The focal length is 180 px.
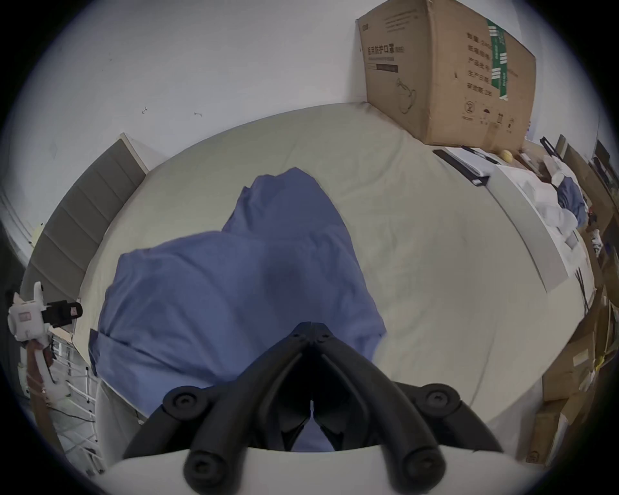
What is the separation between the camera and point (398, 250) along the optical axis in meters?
0.236

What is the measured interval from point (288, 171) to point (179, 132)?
983 millimetres

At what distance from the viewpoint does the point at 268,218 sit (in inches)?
12.05

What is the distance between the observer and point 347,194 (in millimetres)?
315

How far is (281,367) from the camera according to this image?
6.4 cm

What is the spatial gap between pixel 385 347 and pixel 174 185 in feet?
2.472

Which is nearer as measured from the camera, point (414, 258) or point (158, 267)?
point (414, 258)

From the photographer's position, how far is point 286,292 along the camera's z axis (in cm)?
22.8

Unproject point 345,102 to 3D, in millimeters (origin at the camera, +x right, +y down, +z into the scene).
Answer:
(193, -768, 758)

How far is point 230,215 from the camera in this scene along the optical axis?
1.101ft

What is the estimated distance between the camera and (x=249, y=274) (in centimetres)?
25.2

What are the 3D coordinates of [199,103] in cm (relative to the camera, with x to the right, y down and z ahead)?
(-59.7, -78.1, 67.1)

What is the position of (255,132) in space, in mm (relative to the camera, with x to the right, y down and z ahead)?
(-221, -470, 636)

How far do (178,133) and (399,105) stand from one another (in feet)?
3.809

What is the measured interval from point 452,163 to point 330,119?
0.461m

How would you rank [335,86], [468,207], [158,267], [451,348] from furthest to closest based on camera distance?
[335,86], [158,267], [468,207], [451,348]

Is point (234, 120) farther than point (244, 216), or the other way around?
point (234, 120)

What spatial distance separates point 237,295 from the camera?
0.239m

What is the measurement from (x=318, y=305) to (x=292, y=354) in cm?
14.0

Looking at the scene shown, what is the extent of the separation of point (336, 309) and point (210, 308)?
18.0cm

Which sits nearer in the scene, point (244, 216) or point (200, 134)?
point (244, 216)

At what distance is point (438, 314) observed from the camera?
0.177 m

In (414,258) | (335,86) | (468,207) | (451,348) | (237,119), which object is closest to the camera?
(451,348)
